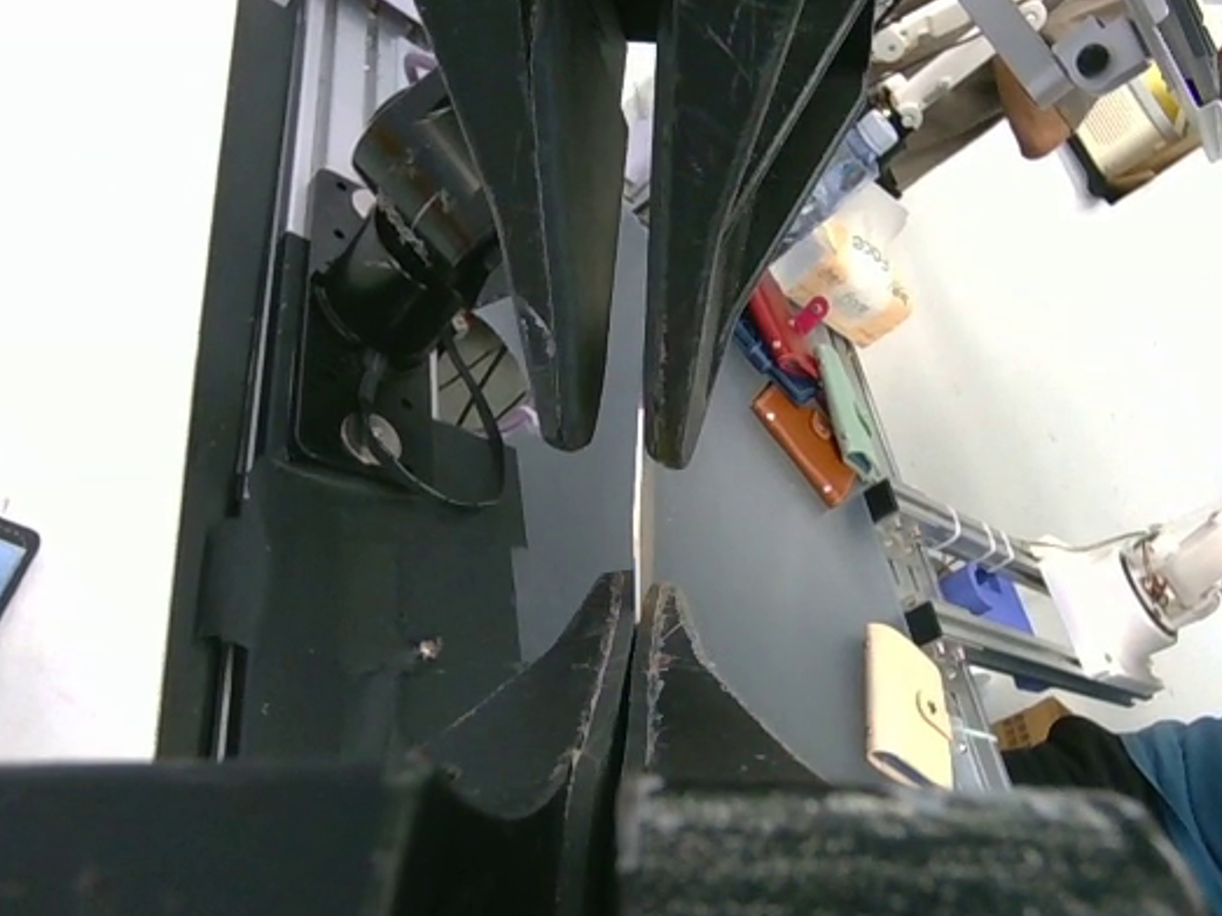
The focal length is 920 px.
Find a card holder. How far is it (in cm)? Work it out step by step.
Pixel: (802, 431)
Edges: (769, 388), (849, 489)
Apparent size = sqrt((849 - 769)^2 + (489 - 388)^2) = 129 px
Physical size ≈ 10.5 cm
Distance = focal length * physical size / apparent size = 920 * 10.5 / 129 = 74.9 cm
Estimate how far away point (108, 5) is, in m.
0.47
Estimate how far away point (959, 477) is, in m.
2.44
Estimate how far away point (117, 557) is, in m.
0.33
